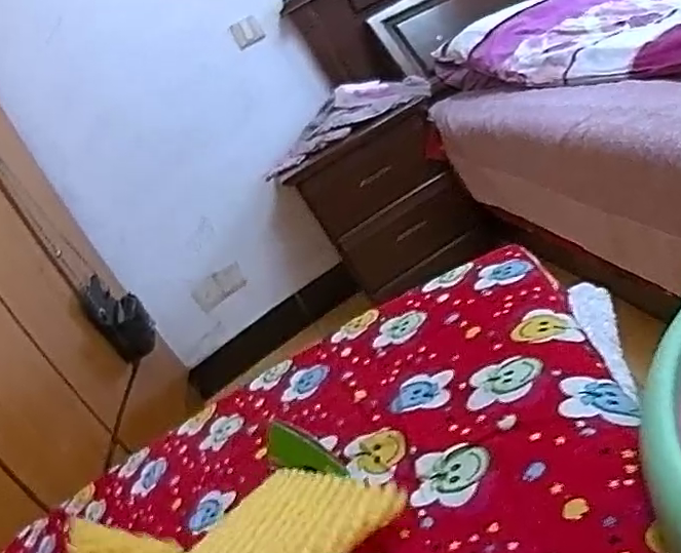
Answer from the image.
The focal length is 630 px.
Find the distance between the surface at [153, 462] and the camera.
1.5 feet
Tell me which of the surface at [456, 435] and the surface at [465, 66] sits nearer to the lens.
The surface at [456, 435]
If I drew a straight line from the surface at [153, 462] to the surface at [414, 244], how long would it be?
4.7 feet
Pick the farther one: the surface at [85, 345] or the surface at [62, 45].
The surface at [62, 45]
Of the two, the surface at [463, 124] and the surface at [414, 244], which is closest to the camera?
The surface at [463, 124]
